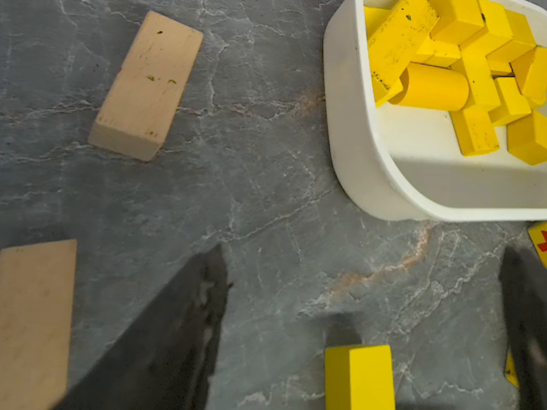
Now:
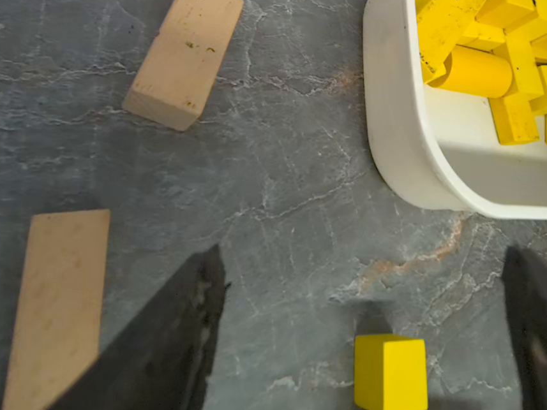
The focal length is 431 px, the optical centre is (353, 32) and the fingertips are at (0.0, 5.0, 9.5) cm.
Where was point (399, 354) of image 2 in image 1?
[365, 361]
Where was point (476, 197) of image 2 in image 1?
[434, 206]
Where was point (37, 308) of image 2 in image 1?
[7, 338]
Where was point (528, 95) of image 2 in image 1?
[486, 107]
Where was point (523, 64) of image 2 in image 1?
[479, 77]
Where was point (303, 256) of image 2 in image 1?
[270, 274]
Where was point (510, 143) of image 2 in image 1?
[472, 153]
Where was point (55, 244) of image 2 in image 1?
[23, 275]
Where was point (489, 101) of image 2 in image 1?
[450, 115]
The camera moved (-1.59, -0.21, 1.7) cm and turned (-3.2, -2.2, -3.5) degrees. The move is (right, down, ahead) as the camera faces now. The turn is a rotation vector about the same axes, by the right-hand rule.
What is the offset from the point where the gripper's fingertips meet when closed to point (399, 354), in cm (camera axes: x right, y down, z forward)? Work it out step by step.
Match in image 1: (365, 361)
Lens distortion: small
With the camera's turn undone = (365, 361) rotated by (3.2, 2.2, 3.5) degrees = (362, 325)
Disparity in x = 362 - 399 = -37 px
Pixels from centre = 362 - 353 = 9 px
Depth = (focal length · move right - pixels from centre · move ahead) / disparity = (431 · (-1.59) - 9 · 1.7) / (-37) = (-685.29 - 15.3) / (-37) = -700.59 / (-37) = 18.9 cm
Right of the camera ≈ 2.0 cm
Down from the camera ≈ 13.3 cm
From the fingertips = (right, down, depth) - fingertips = (2.0, 13.3, 18.9) - (0.0, 5.0, 9.5) = (2.0, 8.3, 9.4) cm
Between the fingers? no
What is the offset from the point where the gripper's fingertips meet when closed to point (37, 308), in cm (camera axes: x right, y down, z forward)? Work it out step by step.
Match in image 1: (7, 338)
Lens distortion: small
With the camera's turn undone = (7, 338) rotated by (3.2, 2.2, 3.5) degrees = (29, 275)
Disparity in y = 275 - 308 = -33 px
Pixels from centre = 275 - 32 = 243 px
Depth = (focal length · move down - pixels from centre · move ahead) / disparity = (431 · (-0.21) - 243 · 1.7) / (-33) = (-90.51 - 413.1) / (-33) = -503.61 / (-33) = 15.3 cm
Right of the camera ≈ -11.2 cm
Down from the camera ≈ 9.2 cm
From the fingertips = (right, down, depth) - fingertips = (-11.2, 9.2, 15.3) - (0.0, 5.0, 9.5) = (-11.2, 4.2, 5.8) cm
Between the fingers? no
